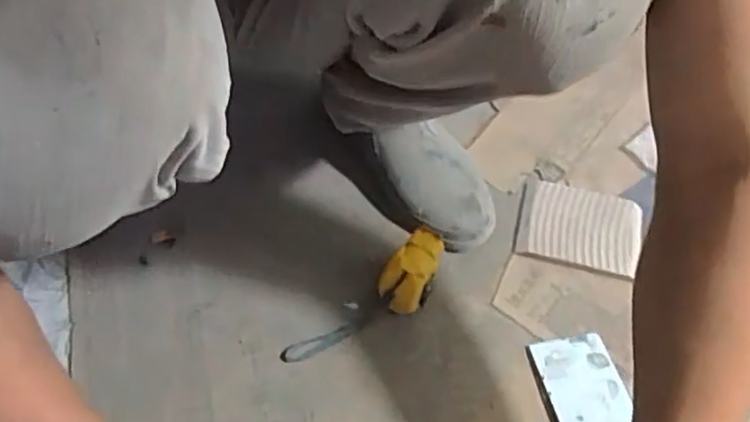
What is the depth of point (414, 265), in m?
0.610
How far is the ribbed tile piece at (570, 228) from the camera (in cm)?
70.1
